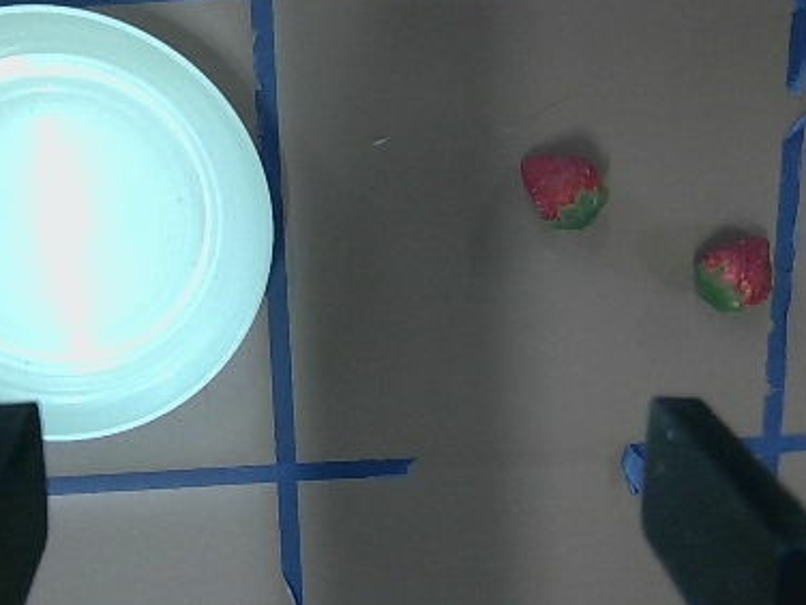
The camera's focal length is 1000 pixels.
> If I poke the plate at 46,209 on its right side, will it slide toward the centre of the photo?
No
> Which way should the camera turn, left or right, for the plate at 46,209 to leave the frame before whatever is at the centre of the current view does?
Right
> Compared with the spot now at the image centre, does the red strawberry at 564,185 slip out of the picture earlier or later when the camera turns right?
Later
